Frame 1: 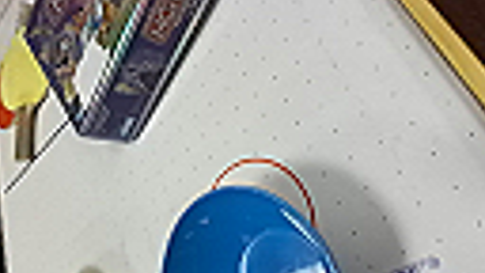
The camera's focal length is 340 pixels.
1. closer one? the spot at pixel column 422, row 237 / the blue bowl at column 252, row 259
spot at pixel column 422, row 237
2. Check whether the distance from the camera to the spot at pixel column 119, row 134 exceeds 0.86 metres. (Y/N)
N
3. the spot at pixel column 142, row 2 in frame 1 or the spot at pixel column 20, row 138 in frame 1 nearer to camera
spot at pixel column 142, row 2 in frame 1
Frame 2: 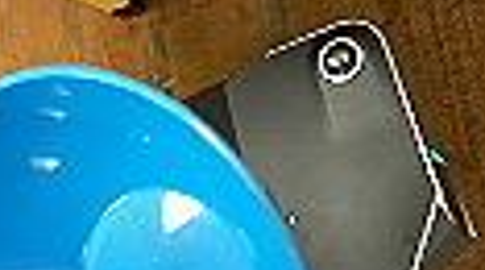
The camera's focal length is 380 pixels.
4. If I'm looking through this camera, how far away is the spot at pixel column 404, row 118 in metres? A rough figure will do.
0.44
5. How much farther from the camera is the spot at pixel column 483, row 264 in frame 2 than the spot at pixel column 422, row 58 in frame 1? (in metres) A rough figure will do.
0.42
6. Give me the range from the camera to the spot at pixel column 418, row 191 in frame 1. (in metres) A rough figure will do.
0.22
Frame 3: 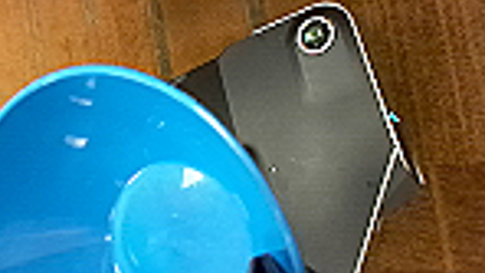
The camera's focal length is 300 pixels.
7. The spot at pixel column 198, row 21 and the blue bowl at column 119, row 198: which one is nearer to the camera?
blue bowl at column 119, row 198
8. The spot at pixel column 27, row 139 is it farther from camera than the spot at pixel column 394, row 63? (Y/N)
N
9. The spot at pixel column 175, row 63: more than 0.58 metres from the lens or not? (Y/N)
Y
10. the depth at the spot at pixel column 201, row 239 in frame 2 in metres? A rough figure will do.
0.16
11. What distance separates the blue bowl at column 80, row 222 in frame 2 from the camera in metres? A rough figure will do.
0.18
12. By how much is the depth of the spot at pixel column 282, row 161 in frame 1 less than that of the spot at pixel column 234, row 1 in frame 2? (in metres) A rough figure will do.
0.58
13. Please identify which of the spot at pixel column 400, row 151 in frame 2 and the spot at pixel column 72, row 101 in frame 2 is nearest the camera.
spot at pixel column 72, row 101 in frame 2
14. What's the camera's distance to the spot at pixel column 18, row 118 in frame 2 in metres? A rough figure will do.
0.15
